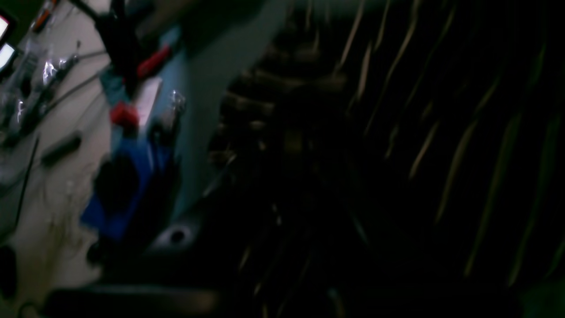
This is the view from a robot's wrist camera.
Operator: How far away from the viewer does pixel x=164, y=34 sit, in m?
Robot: 0.481 m.
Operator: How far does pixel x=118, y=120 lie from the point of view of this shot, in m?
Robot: 0.396 m.
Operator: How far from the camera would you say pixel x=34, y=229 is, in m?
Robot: 0.427 m.
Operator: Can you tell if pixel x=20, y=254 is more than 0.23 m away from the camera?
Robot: Yes.
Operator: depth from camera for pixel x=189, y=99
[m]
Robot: 0.371 m.
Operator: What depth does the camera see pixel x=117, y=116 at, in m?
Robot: 0.392 m.
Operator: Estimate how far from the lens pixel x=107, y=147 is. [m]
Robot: 0.419 m.
